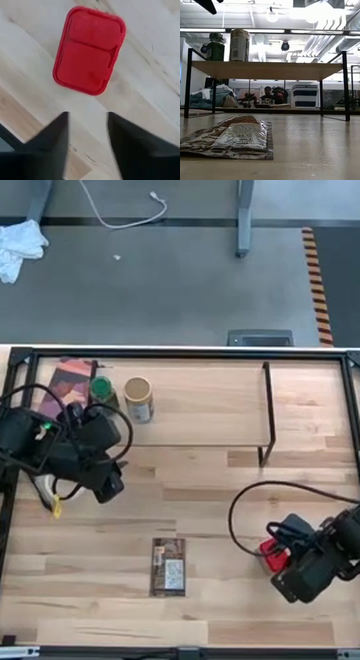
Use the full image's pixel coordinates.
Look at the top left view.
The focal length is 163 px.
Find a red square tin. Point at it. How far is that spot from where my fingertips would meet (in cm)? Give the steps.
Where the fingertips would meet: at (90, 118), depth: about 10.9 cm
Red square tin: at (89, 50), depth: about 12.9 cm
Forward = object depth - fingertip depth = 12.9 - 10.9 = 2.0 cm
Right of the fingertips: about 0.2 cm
Down from the fingertips: about -5.1 cm
Total distance = sqrt(forward^2 + right^2 + down^2) = sqrt(2.0^2 + 0.2^2 + (-5.1)^2) = 5.5 cm
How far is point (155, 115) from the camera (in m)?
0.222
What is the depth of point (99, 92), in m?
0.138
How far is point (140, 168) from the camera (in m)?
0.063
